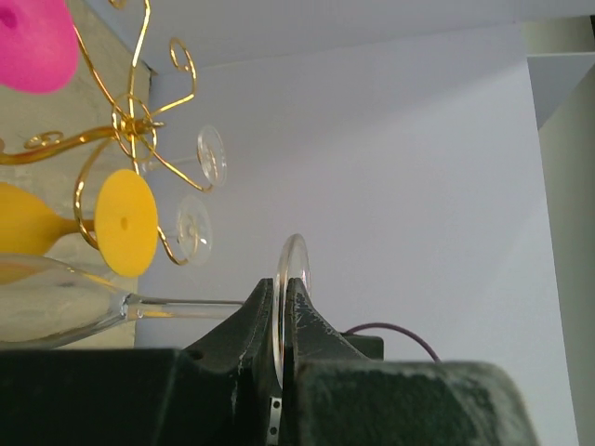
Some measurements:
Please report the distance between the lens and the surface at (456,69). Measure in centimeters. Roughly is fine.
The camera is 85 cm from the surface at (456,69).
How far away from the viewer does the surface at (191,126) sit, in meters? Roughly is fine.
That's 0.93 m.
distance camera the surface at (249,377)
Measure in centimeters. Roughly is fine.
About 6 cm from the camera.
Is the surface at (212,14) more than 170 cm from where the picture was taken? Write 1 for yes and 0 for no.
0
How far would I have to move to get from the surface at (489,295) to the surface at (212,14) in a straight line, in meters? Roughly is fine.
I get 0.86 m.
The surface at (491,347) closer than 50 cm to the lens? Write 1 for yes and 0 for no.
0
